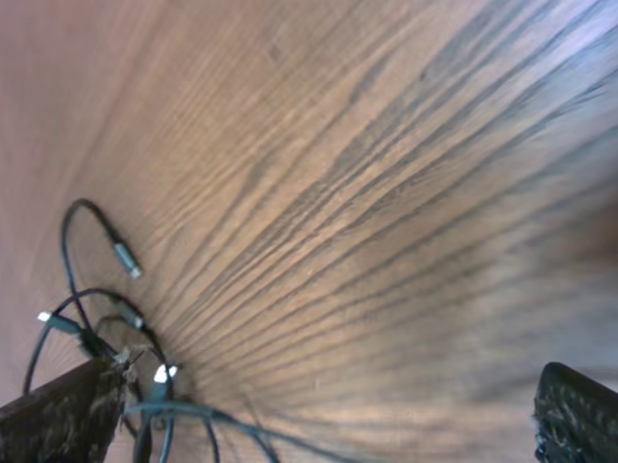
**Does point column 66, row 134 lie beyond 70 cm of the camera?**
No

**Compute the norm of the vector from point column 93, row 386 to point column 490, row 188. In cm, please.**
Roughly 11.3 cm

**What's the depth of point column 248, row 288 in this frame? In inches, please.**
Roughly 8.8 in

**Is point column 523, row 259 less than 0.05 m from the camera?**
No

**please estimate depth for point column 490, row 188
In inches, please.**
Roughly 4.8 in

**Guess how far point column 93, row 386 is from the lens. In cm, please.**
Roughly 8.4 cm

